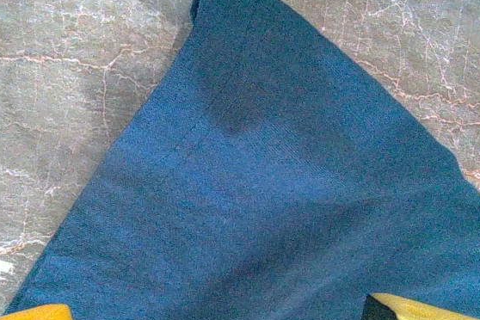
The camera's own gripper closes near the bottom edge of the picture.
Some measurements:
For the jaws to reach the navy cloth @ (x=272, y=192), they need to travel 3 cm to the right, 0 cm up and 7 cm forward.
